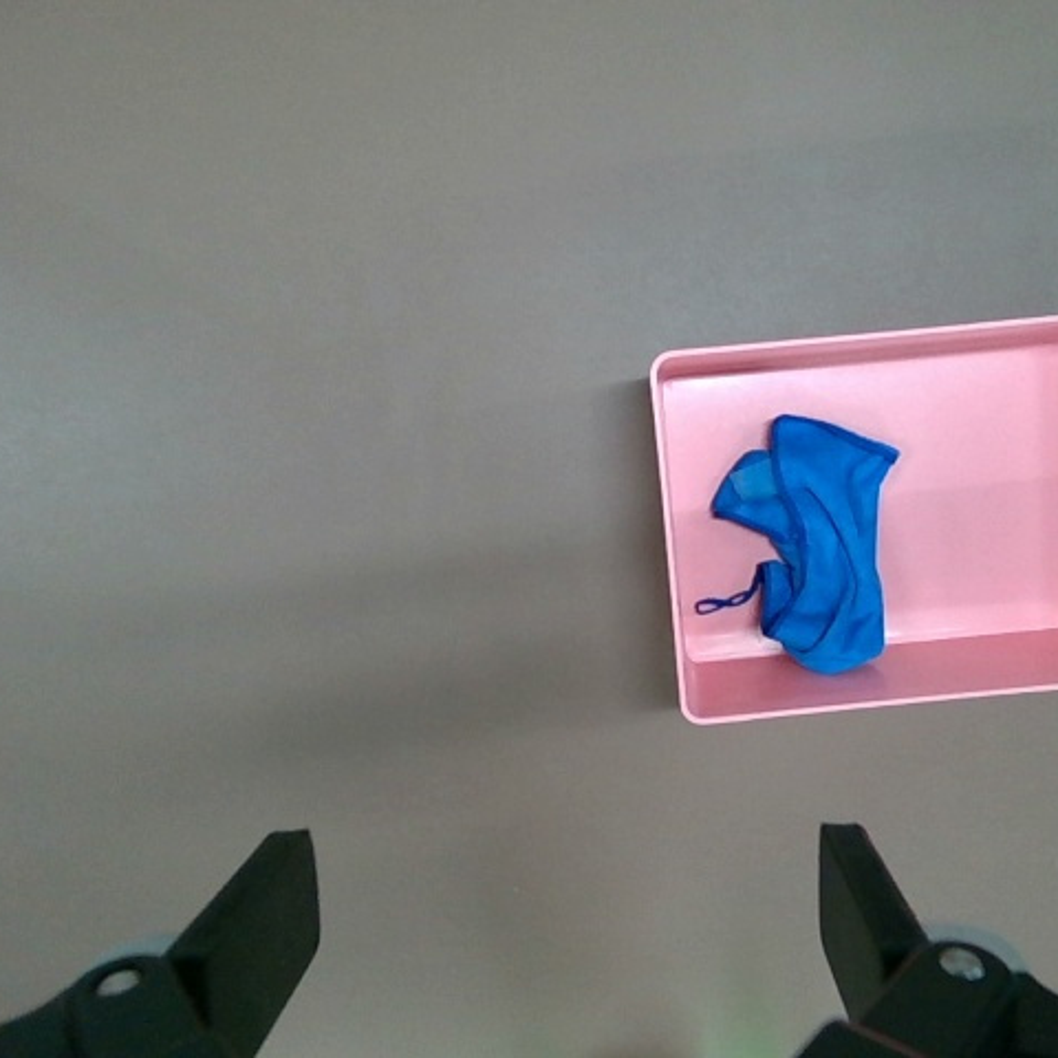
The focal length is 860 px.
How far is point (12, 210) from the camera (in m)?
0.61
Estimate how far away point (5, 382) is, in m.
0.63
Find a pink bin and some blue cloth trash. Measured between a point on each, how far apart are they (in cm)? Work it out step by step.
Pink bin: at (1023, 512), depth ≈ 63.8 cm
Blue cloth trash: at (807, 494), depth ≈ 60.7 cm
Gap across the image ≈ 17.0 cm
Depth gap = 63.8 - 60.7 = 3.1 cm
Total distance = √(gap across the image² + depth gap²) = √(17.0² + 3.1²) = 17.3 cm
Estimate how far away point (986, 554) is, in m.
0.64
